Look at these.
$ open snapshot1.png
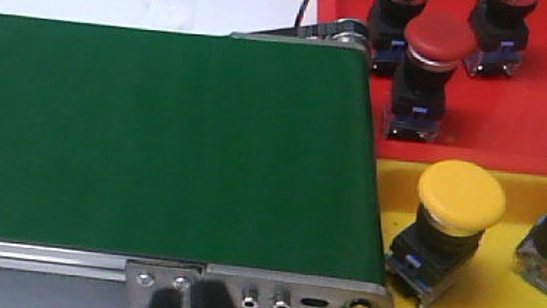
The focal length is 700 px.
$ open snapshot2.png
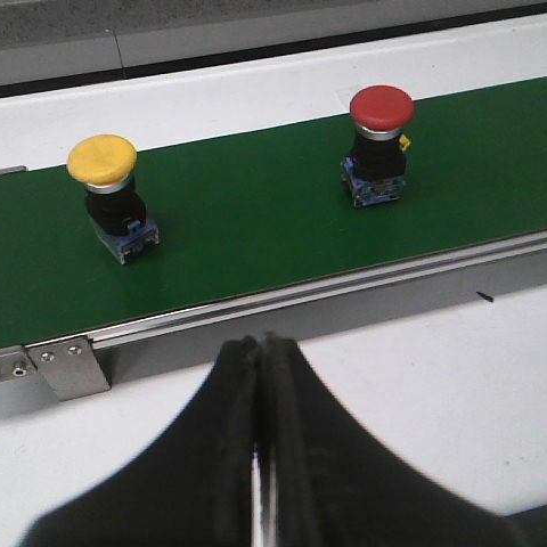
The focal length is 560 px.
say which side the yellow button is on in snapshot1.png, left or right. Right.
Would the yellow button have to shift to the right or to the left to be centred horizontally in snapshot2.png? Right.
